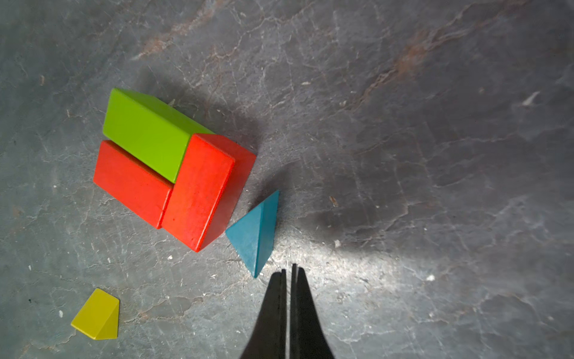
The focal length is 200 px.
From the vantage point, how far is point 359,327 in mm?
129

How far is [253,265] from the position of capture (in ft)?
0.353

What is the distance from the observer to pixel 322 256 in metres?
0.130

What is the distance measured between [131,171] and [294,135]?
10.5 centimetres

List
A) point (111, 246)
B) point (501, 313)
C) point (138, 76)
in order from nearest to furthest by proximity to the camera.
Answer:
point (501, 313)
point (138, 76)
point (111, 246)

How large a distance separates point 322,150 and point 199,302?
14.8 centimetres

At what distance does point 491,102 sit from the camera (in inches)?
3.87

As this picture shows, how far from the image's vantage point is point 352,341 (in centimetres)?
13.1

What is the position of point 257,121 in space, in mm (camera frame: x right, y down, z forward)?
(-16, -32, 131)

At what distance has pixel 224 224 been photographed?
13.8 cm

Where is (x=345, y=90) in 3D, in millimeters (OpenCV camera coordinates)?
(36, -45, 115)

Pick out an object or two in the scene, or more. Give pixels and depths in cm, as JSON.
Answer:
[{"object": "green bar", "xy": [146, 134], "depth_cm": 12.0}, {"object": "red bar", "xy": [130, 183], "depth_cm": 12.7}, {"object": "grey table", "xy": [435, 155], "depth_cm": 10.7}, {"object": "blue triangle", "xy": [252, 235], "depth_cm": 10.8}]

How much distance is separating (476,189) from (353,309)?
0.095 meters

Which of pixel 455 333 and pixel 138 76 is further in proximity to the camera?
pixel 138 76

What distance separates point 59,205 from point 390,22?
12.08 inches

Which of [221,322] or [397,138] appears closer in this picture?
[397,138]

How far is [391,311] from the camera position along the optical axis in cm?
12.2

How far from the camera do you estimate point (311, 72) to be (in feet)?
0.390
